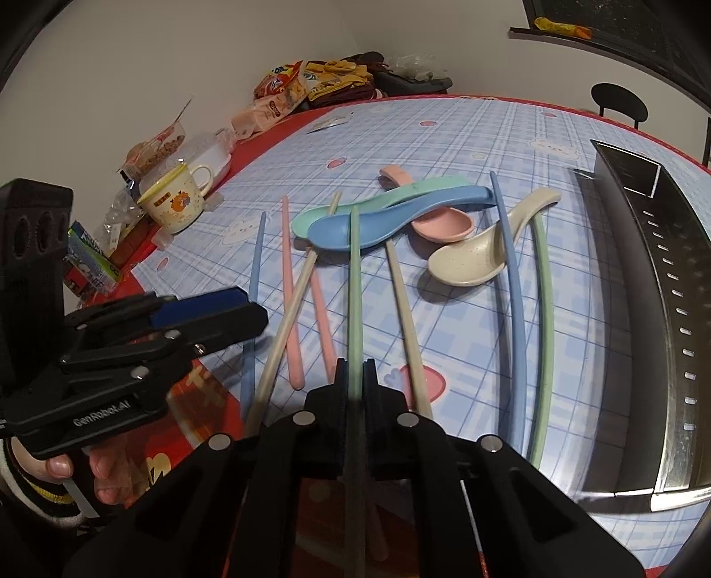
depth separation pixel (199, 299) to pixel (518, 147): 0.098 metres
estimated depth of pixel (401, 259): 0.180 metres
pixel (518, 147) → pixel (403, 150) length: 0.139 metres
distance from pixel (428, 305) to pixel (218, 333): 0.111 metres
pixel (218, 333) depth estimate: 0.113 metres
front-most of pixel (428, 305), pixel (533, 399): pixel (533, 399)
